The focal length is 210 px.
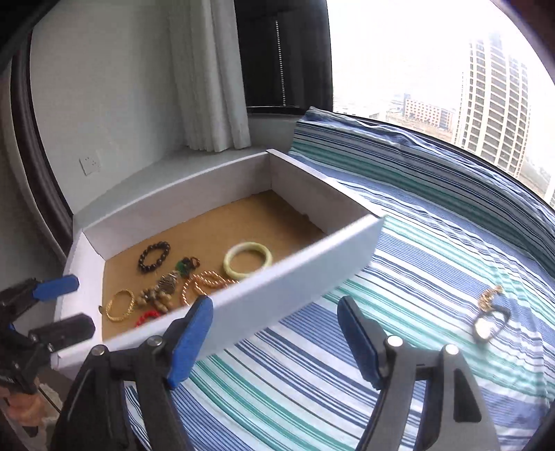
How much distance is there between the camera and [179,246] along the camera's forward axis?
0.39 m

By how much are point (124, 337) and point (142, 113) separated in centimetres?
96.3

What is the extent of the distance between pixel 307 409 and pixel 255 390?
0.07 m

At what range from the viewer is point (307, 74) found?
618 mm

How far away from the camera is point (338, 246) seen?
236mm

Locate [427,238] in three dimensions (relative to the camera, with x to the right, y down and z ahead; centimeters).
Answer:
(31.3, -0.1, 35.5)

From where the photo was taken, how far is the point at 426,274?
0.962 feet

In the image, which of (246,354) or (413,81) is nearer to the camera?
(246,354)

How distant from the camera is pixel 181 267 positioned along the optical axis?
0.34 m

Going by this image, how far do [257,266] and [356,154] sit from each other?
0.45 metres

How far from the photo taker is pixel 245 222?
428 mm

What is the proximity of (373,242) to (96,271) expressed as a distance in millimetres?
517

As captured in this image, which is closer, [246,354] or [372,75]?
[246,354]

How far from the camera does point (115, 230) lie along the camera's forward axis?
363mm

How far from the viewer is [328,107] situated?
2.187ft

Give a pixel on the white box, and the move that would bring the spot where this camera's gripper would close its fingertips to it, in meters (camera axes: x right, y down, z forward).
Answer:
(295, 267), offset (0.020, -0.008, 0.084)

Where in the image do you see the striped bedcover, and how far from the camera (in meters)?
(399,295), 0.276 meters

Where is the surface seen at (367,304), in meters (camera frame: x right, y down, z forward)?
(0.134, 0.092, 0.274)

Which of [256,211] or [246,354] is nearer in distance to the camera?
[246,354]

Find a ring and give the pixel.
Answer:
[489,317]
